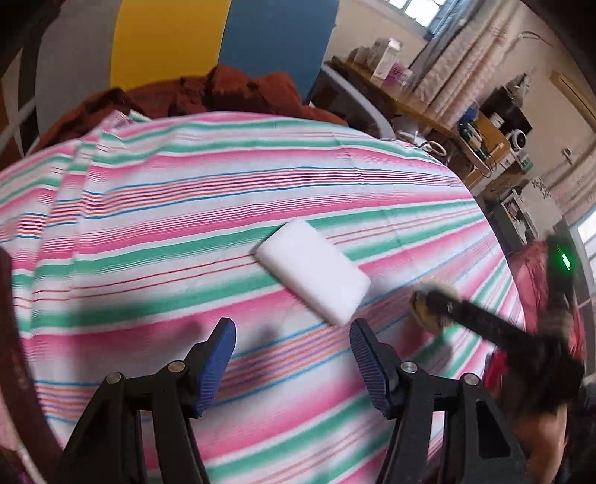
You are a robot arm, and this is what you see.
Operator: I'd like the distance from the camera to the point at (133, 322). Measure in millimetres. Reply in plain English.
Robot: The z-distance from the camera to the point at (133, 322) is 136 mm.
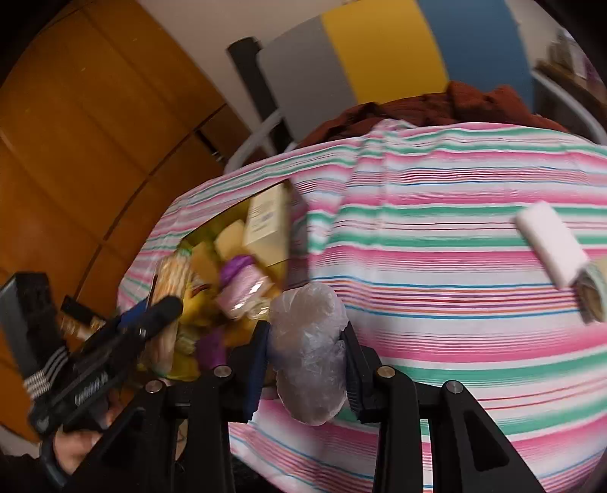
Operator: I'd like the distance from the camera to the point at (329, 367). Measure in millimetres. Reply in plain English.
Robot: The z-distance from the camera to the point at (329, 367) is 96 mm.
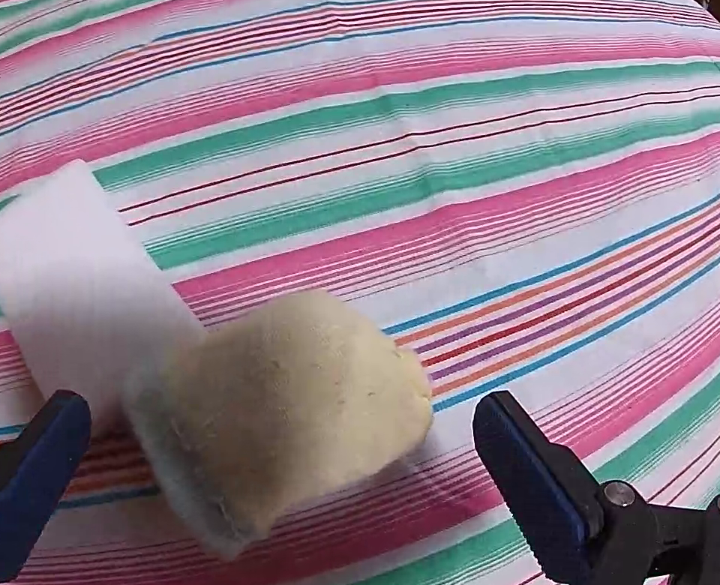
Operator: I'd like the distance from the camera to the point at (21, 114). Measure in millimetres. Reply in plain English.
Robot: The z-distance from the camera to the point at (21, 114) is 172 mm.
